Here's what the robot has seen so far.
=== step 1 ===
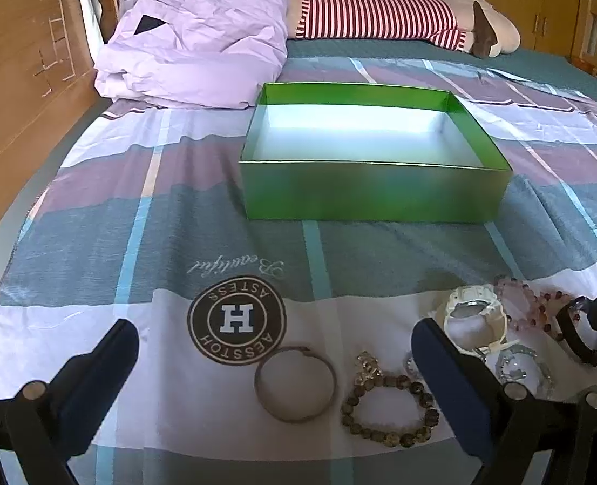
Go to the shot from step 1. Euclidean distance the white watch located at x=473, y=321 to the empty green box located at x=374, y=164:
6 inches.
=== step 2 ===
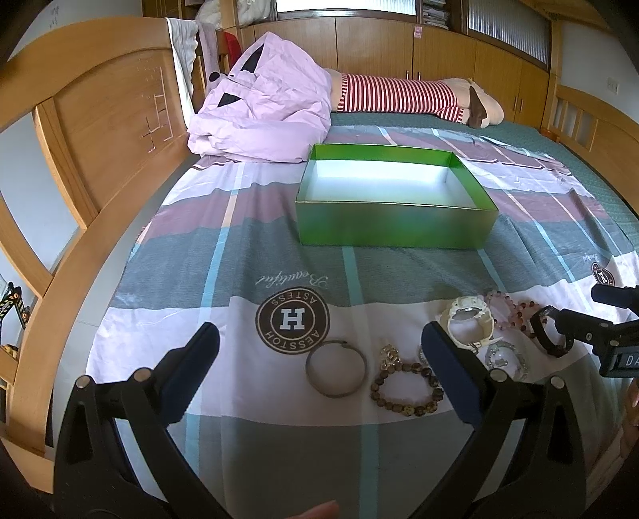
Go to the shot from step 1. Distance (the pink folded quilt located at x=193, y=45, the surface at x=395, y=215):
19 inches.
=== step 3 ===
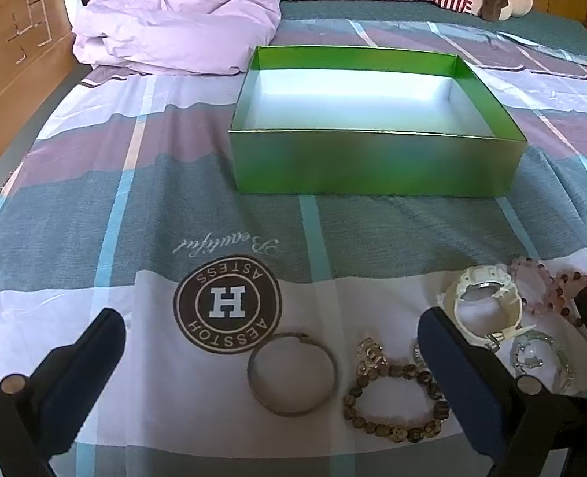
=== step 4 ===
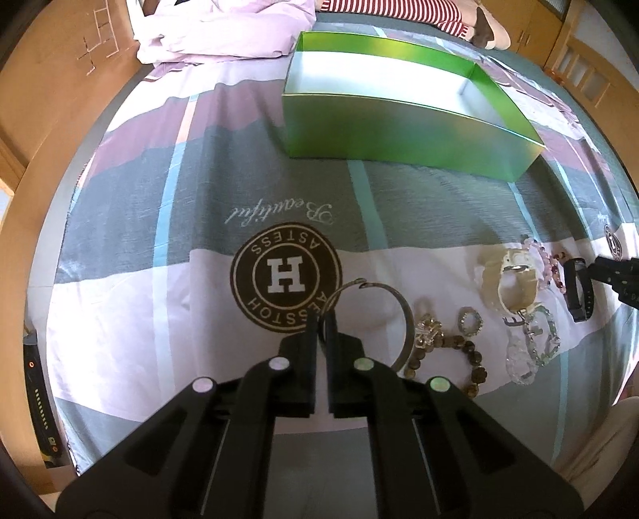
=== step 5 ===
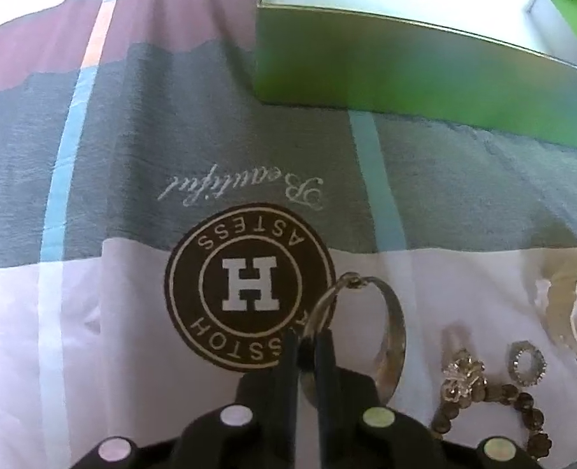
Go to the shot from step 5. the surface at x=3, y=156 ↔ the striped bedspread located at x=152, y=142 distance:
5 inches.
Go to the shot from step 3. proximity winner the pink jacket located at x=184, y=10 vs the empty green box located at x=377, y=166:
The empty green box.
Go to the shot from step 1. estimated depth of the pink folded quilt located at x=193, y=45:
20 inches.
